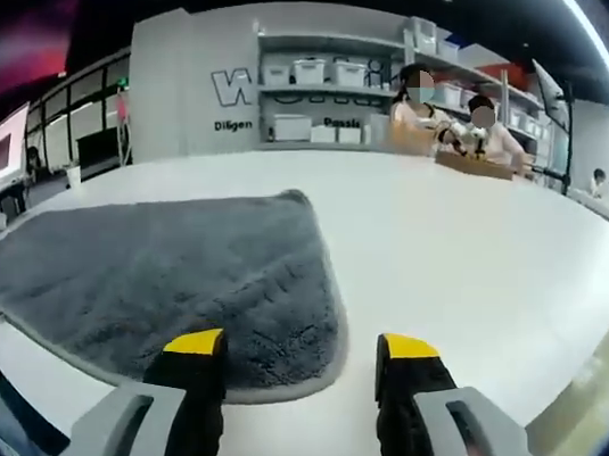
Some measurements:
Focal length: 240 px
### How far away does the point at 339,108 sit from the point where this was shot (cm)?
260.5 cm

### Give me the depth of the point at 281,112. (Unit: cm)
256.8 cm

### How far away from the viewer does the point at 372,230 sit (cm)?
29.0 cm

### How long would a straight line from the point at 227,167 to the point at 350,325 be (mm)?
663 mm

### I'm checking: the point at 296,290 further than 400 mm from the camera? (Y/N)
N

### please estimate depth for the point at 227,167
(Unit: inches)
27.6 in

